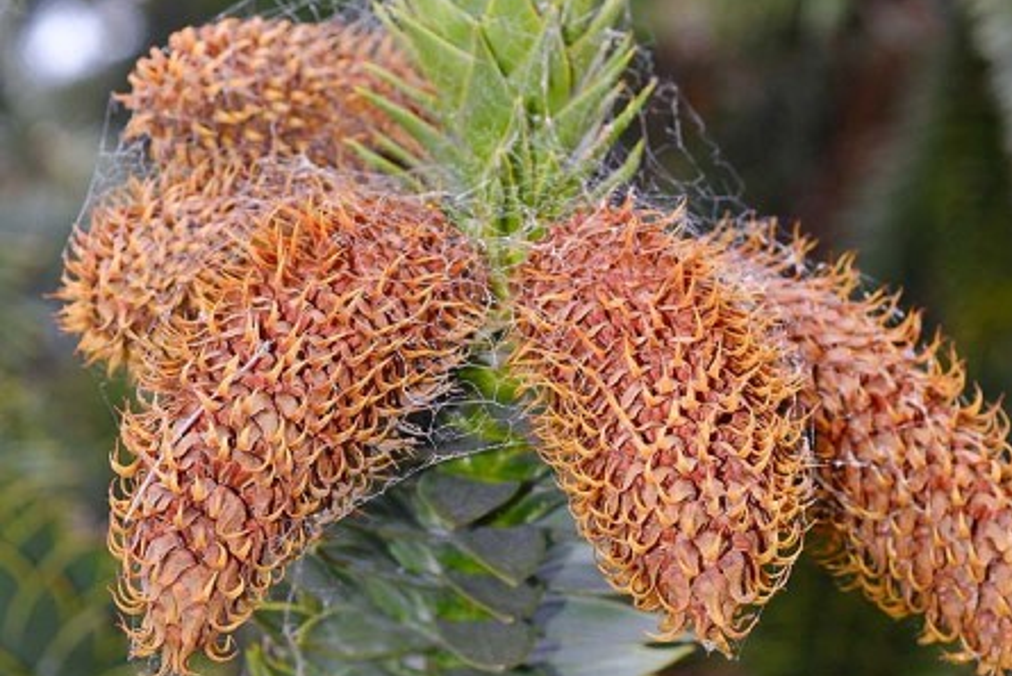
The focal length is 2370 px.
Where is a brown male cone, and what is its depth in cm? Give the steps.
Position in the image: (283, 408)
Endpoints: (133, 649), (419, 203)
Span in pixels = √((419 - 133)² + (649 - 203)²) = 530 px
Actual span ≈ 10.0 cm
Depth = focal length × actual span / span in pixels = 2370 × 10.0 / 530 = 44.7 cm
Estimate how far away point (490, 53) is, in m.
0.497
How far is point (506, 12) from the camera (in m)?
0.500
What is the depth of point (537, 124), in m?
0.504
